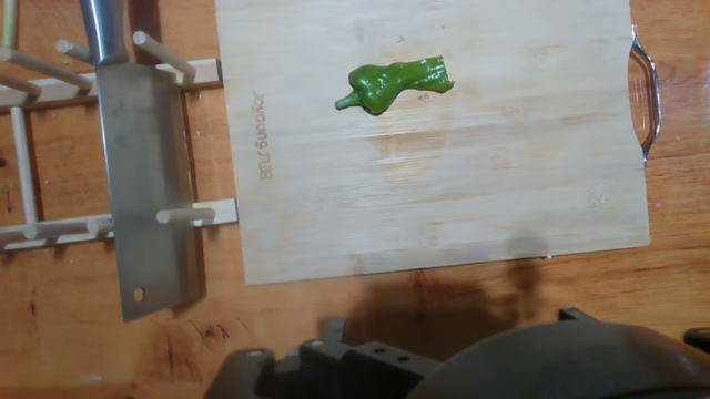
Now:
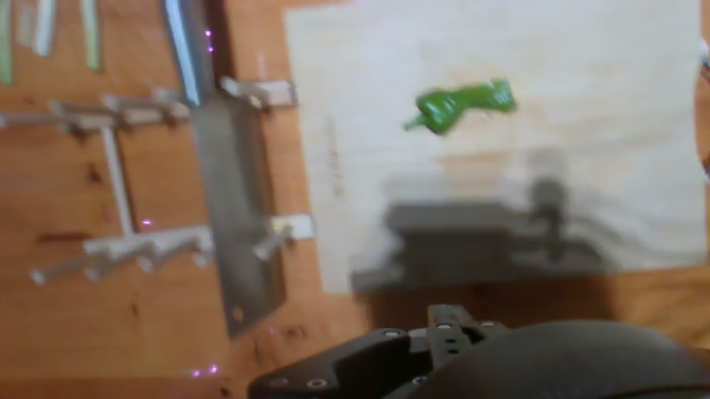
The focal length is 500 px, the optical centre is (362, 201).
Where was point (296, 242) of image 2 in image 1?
[219, 229]
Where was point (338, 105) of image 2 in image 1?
[267, 82]
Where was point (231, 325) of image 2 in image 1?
[127, 308]
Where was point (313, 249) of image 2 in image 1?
[236, 237]
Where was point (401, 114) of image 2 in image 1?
[335, 94]
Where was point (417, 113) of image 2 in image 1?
[350, 91]
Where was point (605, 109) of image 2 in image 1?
[537, 88]
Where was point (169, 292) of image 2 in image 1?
[74, 290]
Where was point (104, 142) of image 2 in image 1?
[13, 123]
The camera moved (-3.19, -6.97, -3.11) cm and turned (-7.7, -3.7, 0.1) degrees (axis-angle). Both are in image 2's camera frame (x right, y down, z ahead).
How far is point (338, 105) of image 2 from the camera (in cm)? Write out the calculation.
Same point in image 1: (267, 82)
Lens distortion: small
With the camera's turn undone = (267, 82) rotated by (7.7, 3.7, -0.1) degrees = (297, 10)
Shift in y = 10 - 105 = -95 px
Pixels from centre = 10 - 201 = -191 px
Depth = (focal length * move down - pixels from centre * move ahead) / shift = (500 * (-6.97) - (-191) * (-3.11)) / (-95) = (-3485 - 594.01) / (-95) = -4079.01 / (-95) = 42.9 cm
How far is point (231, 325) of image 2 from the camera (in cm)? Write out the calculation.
Same point in image 1: (127, 308)
Lens distortion: small
With the camera's turn undone = (127, 308) rotated by (7.7, 3.7, -0.1) degrees = (169, 238)
Shift in y = 238 - 325 = -87 px
Pixels from centre = 238 - 201 = 37 px
Depth = (focal length * move down - pixels from centre * move ahead) / shift = (500 * (-6.97) - 37 * (-3.11)) / (-87) = (-3485 - (-115.07)) / (-87) = -3369.93 / (-87) = 38.7 cm
